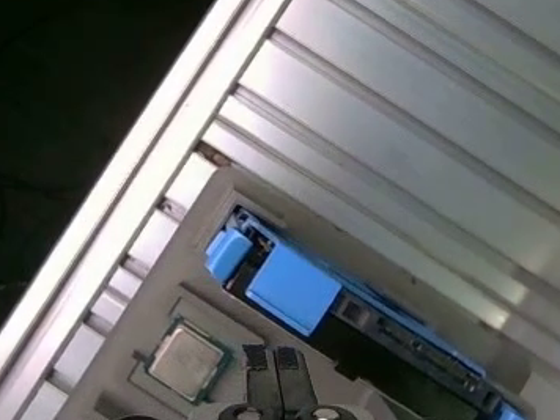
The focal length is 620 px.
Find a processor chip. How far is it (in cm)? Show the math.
Position in the image: (187, 362)
Edges: (159, 343), (213, 379)
Size in pixels = sqrt((213 - 159)^2 + (379 - 343)^2) = 65 px
True size: about 3.6 cm
Distance from the camera = focal length * true size / size in pixels = 620 * 3.6 / 65 = 34.3 cm
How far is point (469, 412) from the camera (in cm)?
20.9
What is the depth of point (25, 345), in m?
0.363
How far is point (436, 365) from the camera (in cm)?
21.1
